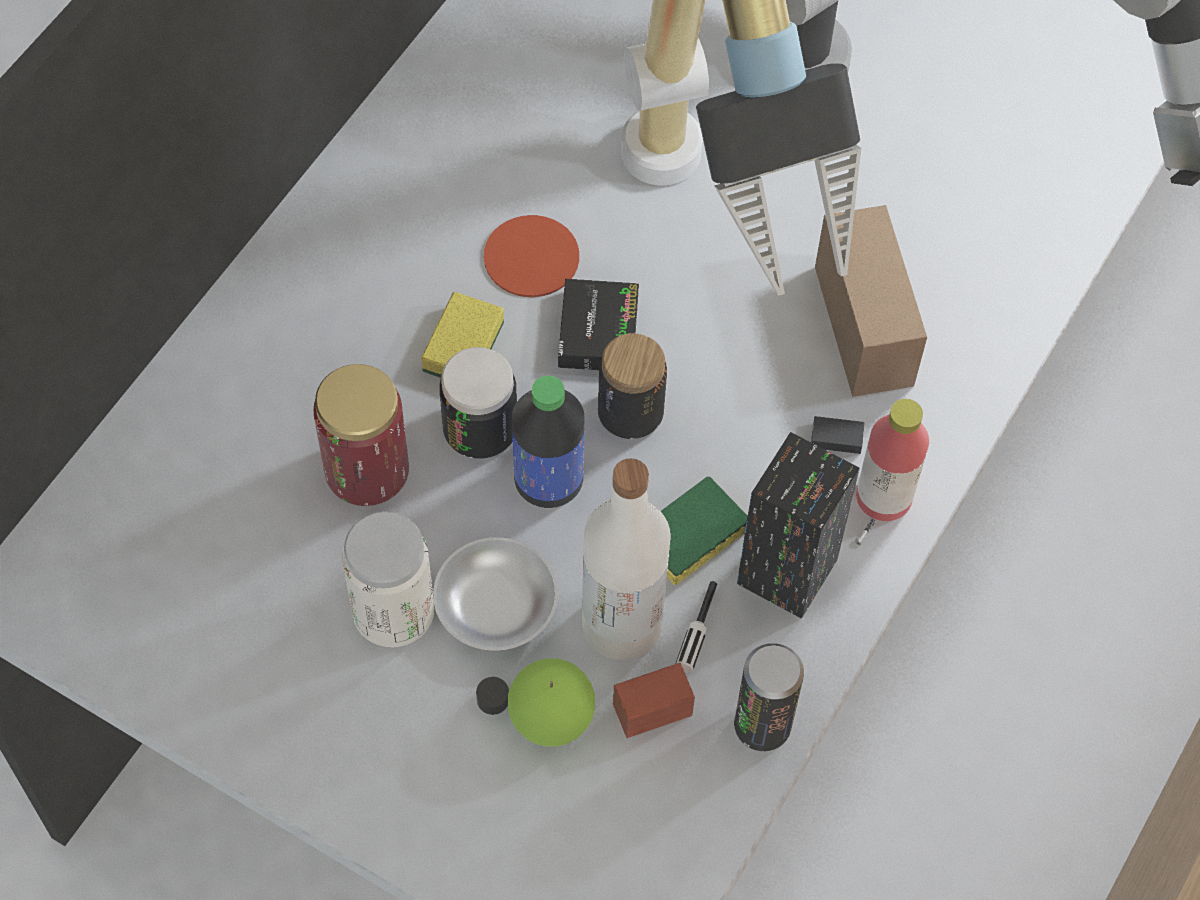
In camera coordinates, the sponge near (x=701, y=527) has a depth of 221cm.
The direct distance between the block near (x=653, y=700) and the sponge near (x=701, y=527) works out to 19cm.
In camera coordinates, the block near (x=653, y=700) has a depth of 210cm.
